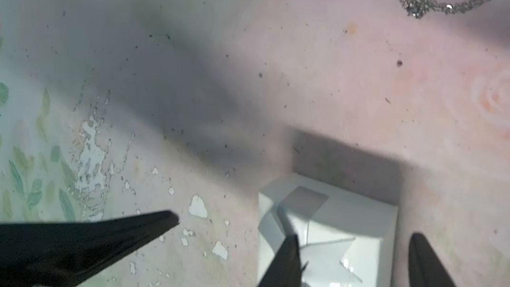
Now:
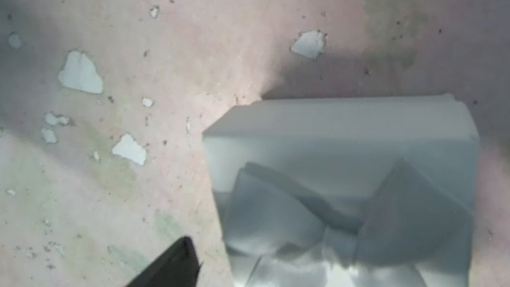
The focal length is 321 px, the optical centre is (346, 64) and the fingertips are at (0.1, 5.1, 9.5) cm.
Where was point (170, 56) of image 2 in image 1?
[235, 197]
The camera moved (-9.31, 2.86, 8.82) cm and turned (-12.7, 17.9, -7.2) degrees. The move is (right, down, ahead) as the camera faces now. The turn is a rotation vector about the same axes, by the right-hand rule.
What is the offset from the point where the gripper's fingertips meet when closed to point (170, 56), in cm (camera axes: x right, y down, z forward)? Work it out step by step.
In image 1: (235, 197)
Lens distortion: small
With the camera's turn undone = (235, 197) rotated by (12.7, -17.9, 7.2) degrees = (103, 112)
Disparity in x = 103 − 170 = -67 px
Pixels from centre = 103 − 346 = -243 px
Depth = (focal length × move right − pixels from centre × move ahead) ÷ disparity = (321 × (-9.31) − (-243) × 8.82) ÷ (-67) = (-2988.51 − (-2143.26)) ÷ (-67) = -845.25 ÷ (-67) = 12.6 cm
Right of the camera = (x − centre x) × depth ÷ focal length = (170 − 346) × 12.6 ÷ 321 = -6.9 cm
Down from the camera = (y − centre y) × depth ÷ focal length = (56 − 64) × 12.6 ÷ 321 = -0.3 cm
Offset = (right, down, depth) − fingertips = (-6.9, -0.3, 12.6) − (0.1, 5.1, 9.5) = (-7.0, -5.4, 3.1) cm
Would the fingertips close on that exact spot? no
